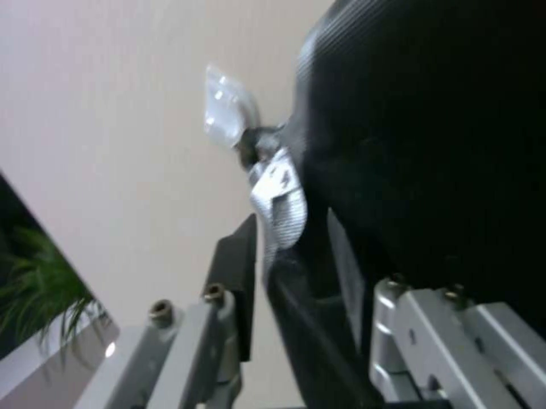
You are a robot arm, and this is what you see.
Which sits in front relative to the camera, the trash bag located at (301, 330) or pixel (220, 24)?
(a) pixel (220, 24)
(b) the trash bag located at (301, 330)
b
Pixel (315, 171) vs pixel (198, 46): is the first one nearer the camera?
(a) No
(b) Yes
b
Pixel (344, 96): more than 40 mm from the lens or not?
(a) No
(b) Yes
b
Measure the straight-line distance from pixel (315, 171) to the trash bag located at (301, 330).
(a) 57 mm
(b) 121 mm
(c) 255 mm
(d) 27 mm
a
